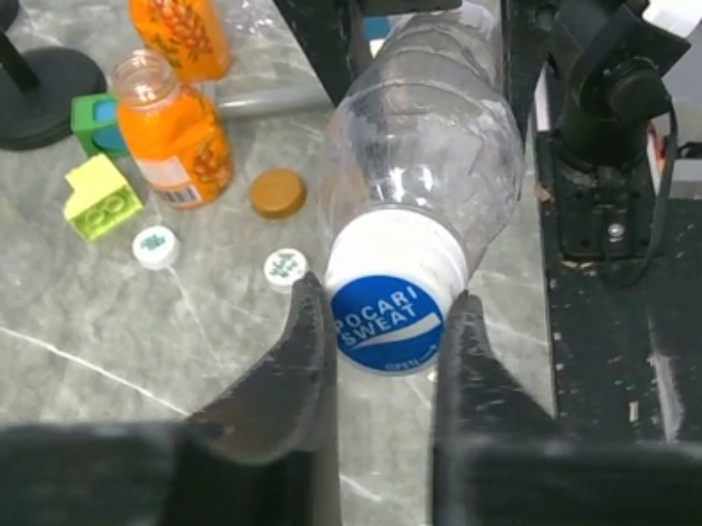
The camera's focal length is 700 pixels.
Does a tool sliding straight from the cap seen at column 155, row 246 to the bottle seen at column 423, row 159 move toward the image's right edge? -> yes
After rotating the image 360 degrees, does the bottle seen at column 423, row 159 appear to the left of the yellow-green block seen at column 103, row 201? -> no
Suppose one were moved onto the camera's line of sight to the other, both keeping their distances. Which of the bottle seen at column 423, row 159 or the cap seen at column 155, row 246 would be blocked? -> the cap
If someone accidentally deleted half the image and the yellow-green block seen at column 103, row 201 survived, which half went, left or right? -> right
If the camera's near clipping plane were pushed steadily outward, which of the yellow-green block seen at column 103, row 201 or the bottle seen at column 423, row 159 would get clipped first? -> the bottle
